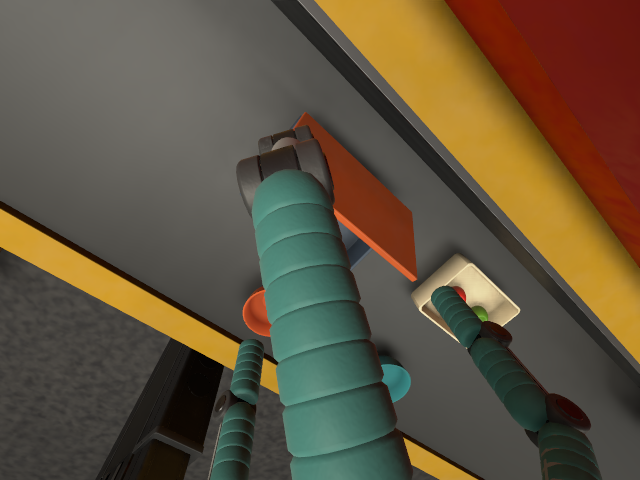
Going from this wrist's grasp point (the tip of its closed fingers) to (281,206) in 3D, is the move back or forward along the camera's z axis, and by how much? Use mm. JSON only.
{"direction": "back", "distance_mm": 123}

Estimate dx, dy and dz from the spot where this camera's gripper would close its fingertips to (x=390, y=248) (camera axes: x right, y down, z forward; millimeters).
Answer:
(70, -11, 151)

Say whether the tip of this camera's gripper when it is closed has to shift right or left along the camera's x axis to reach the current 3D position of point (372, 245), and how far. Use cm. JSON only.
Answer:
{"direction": "right", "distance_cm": 4.8}

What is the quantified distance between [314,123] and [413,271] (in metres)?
0.21

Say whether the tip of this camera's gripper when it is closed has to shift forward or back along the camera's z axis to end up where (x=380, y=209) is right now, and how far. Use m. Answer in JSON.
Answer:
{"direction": "forward", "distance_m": 0.186}

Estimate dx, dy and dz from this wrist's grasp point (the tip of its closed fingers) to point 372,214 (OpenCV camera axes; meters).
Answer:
(0.052, -0.049, 0.165)

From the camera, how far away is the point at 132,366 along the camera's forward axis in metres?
1.60

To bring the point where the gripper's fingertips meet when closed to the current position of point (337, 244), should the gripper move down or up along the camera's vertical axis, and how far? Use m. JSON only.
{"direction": "up", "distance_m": 0.020}

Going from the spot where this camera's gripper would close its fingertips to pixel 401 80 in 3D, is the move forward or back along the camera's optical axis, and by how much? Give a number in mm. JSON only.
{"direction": "forward", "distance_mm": 152}

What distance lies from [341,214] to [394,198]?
5.63 inches

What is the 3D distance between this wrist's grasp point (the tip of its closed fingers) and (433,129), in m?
0.26

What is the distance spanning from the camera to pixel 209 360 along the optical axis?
80.2cm

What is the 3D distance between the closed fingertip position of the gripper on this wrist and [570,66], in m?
0.20

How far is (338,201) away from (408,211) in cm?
15.6

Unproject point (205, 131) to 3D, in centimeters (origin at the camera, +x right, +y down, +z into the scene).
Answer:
(-16.1, -15.2, 42.2)

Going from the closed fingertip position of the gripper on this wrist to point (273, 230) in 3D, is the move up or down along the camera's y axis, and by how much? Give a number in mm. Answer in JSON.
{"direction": "up", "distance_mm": 22}

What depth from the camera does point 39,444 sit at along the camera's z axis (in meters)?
1.77

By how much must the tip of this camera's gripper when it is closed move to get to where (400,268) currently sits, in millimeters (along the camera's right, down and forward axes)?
(80, 11, 151)

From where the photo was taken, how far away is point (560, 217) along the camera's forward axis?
1.349 ft

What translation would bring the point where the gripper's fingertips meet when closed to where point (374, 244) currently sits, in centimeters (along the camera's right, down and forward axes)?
(4.9, -1.6, 13.6)
